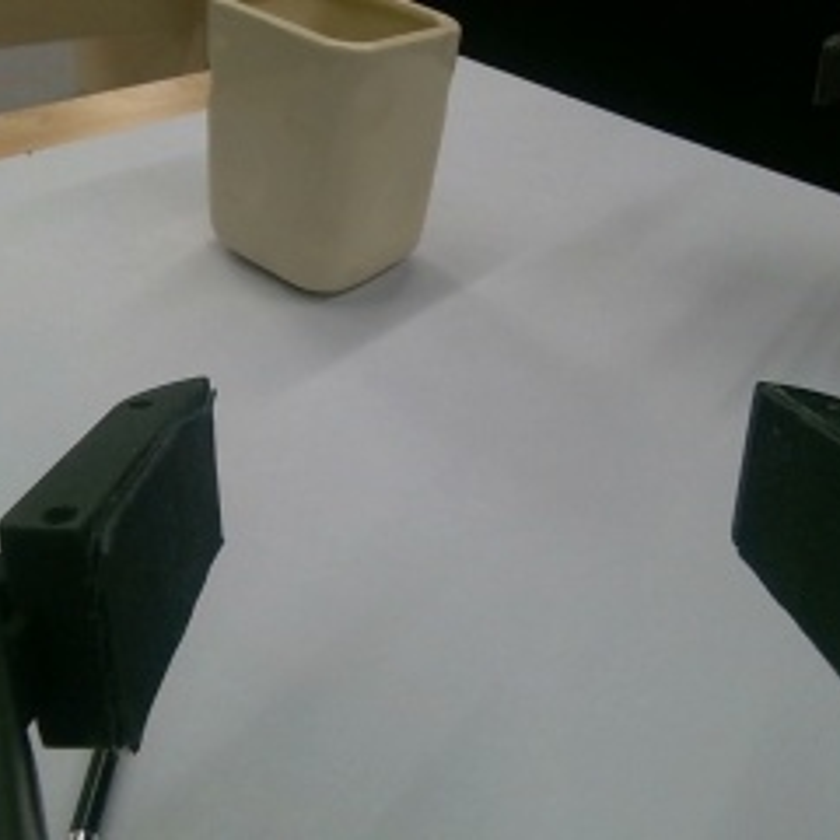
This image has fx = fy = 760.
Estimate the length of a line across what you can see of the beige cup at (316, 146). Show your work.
True size ≈ 9.6 cm
Opposite edges: (211, 146), (439, 146)
Size in the image = 439 − 211 = 228 px
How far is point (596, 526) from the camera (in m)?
0.26
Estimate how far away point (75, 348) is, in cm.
29.0
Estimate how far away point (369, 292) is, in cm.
35.0
